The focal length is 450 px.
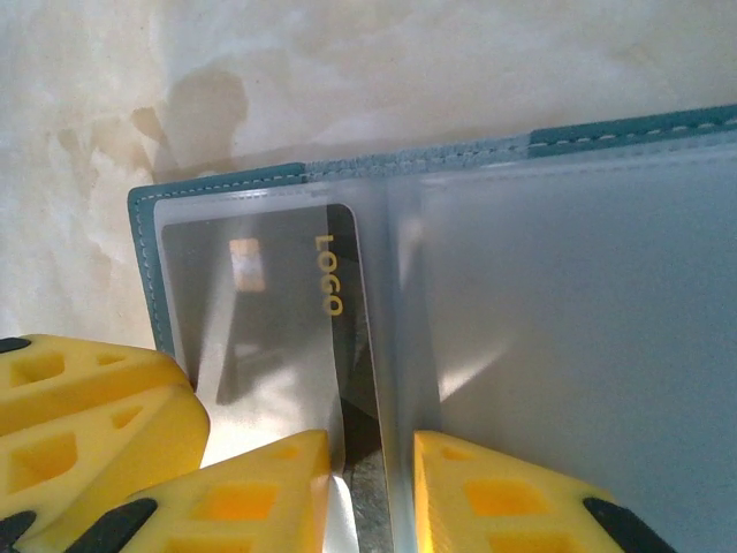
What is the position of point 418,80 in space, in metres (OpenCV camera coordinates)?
(0.009, -0.037, 0.082)

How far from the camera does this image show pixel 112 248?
135 mm

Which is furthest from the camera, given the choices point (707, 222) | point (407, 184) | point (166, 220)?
point (166, 220)

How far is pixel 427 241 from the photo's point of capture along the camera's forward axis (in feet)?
0.28

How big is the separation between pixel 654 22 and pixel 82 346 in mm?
128

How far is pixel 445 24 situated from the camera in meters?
0.08

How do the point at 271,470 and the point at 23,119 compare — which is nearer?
the point at 271,470

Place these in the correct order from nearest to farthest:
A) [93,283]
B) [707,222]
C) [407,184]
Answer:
[707,222]
[407,184]
[93,283]

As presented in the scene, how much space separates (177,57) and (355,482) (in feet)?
0.36

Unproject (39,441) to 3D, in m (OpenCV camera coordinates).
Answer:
(-0.060, 0.029, 0.081)

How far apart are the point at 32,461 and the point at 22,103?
12.0 centimetres

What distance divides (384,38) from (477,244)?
0.04m

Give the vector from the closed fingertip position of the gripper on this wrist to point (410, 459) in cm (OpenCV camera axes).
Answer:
(0.8, 0.2, 0.3)

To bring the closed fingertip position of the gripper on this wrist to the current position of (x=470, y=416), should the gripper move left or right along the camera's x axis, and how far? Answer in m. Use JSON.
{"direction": "right", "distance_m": 0.018}

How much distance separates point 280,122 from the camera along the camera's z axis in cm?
9.8

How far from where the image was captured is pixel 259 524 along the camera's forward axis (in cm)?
5.8

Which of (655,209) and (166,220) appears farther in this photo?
(166,220)

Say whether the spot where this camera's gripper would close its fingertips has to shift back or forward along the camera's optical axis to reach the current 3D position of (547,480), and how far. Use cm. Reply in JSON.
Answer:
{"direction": "back", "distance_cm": 2.5}

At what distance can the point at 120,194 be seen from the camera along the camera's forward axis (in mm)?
128

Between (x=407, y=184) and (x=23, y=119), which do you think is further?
(x=23, y=119)

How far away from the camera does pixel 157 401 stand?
9.4 cm

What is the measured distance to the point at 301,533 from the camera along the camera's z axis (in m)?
0.06

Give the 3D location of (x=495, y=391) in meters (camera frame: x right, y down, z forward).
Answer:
(0.023, 0.020, 0.081)

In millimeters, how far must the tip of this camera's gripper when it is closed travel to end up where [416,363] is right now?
21

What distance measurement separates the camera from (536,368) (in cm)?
7.7
